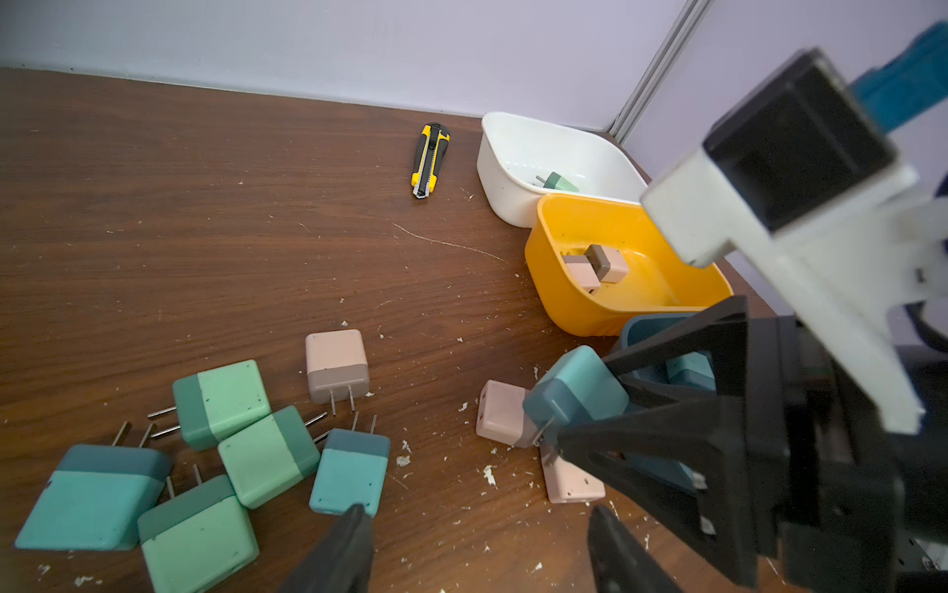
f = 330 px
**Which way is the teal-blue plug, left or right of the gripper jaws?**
Aligning the TCP with the teal-blue plug requires a shift to the left.

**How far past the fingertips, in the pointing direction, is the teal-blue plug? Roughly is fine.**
Counting only the direction the gripper points, the teal-blue plug is ahead of the jaw tips by 8 centimetres.

